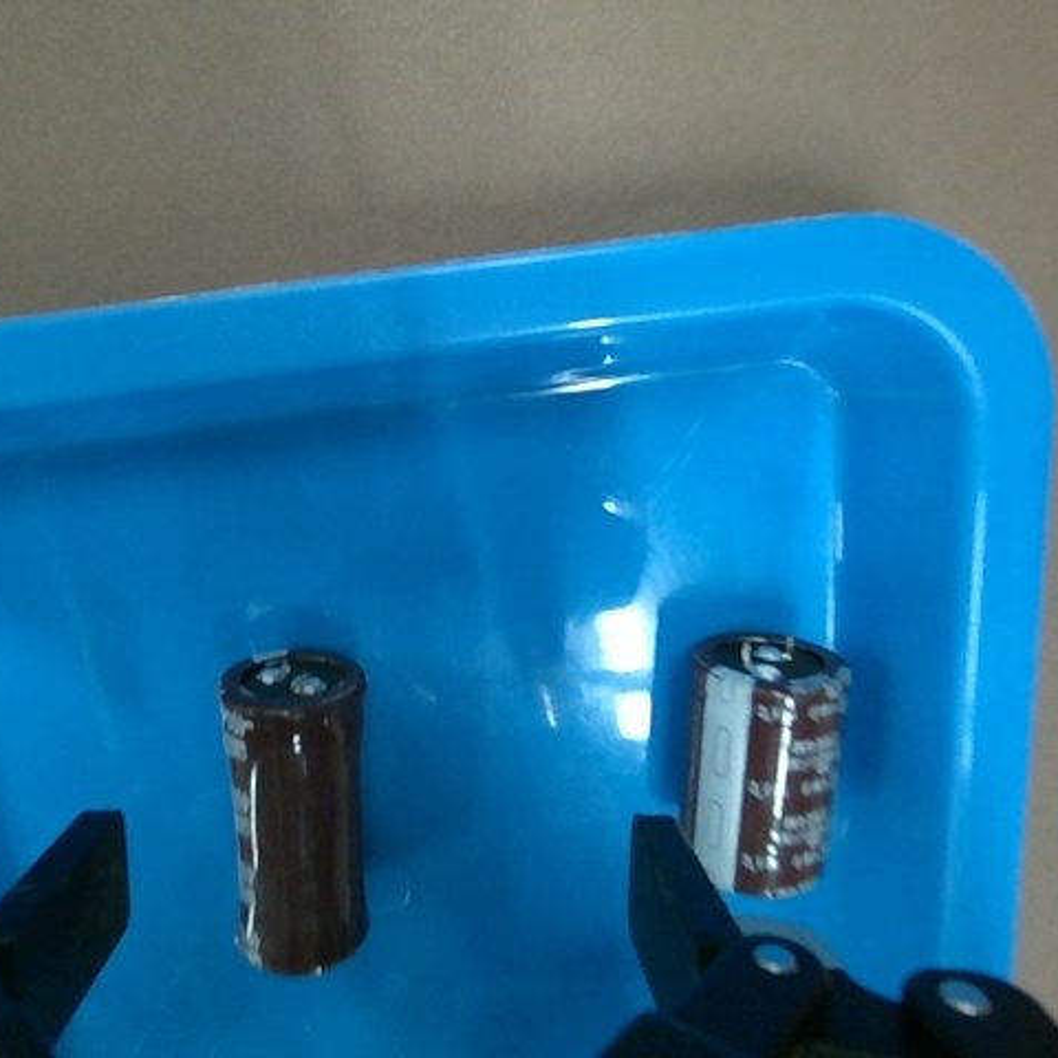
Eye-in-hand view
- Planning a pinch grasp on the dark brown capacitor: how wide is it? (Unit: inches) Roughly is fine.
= 1
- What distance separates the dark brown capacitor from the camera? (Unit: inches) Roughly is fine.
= 6
